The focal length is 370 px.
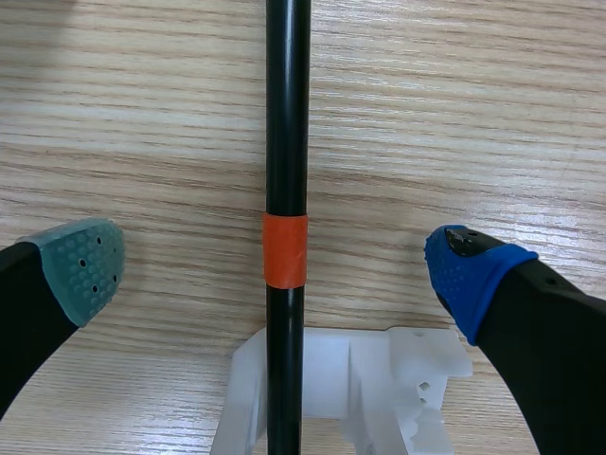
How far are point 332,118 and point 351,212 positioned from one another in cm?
3.3

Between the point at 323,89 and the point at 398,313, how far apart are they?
0.088 m

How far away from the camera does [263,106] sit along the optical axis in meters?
0.120

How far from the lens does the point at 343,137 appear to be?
4.85 inches

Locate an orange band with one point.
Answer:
[286,250]

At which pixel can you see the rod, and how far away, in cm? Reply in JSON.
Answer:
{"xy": [288, 115], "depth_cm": 8.3}

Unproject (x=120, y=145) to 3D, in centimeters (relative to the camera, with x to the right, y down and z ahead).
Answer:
(-6.4, -2.7, 12.4)

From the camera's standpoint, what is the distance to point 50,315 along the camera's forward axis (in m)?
0.084

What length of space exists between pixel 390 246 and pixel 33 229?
13.1 cm

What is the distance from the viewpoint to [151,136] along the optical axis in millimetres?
123

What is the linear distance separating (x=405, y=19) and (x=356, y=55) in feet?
0.058

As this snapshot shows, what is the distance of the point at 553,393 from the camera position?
0.223ft

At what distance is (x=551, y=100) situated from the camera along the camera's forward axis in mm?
119

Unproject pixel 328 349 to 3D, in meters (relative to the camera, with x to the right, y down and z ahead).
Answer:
(0.007, 0.046, 0.136)

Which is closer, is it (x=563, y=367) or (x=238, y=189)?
(x=563, y=367)

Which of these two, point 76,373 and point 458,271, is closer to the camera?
point 458,271

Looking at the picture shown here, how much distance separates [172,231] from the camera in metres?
0.134

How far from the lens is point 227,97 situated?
119 mm

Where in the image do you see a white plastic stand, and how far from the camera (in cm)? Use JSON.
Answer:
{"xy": [380, 384], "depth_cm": 11.4}

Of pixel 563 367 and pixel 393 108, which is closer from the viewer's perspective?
pixel 563 367
